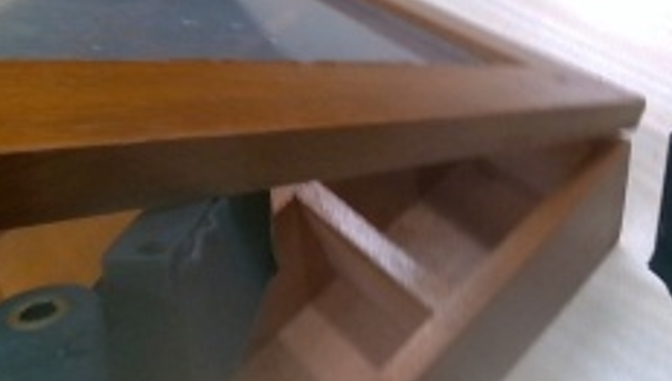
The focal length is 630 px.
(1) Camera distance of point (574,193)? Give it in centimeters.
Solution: Approx. 16.1 centimeters
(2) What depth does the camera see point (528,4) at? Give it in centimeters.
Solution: Approx. 28.1 centimeters
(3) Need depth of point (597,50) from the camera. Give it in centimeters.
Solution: Approx. 25.2 centimeters
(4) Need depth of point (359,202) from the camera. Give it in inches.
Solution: Approx. 8.7 inches
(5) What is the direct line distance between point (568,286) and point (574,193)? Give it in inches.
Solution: Approx. 1.5 inches
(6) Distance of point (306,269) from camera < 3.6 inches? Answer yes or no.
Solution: No
